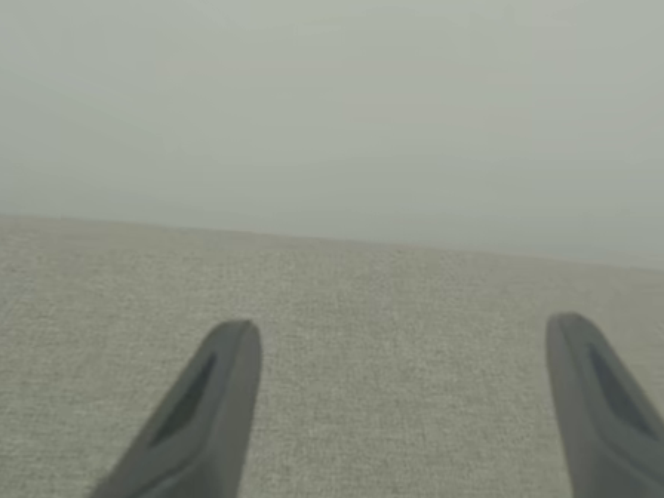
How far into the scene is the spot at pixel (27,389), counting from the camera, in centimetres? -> 29.8 centimetres.
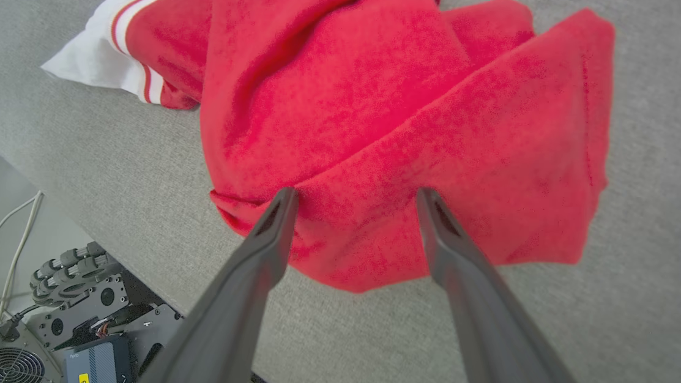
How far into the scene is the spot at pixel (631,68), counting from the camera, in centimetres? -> 13.5 centimetres.
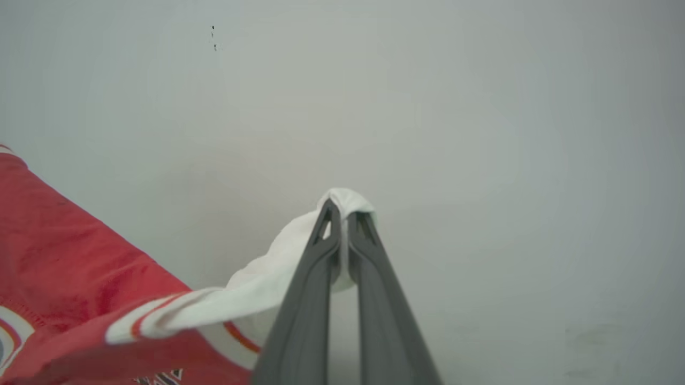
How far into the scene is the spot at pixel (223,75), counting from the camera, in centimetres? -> 40.1 centimetres.
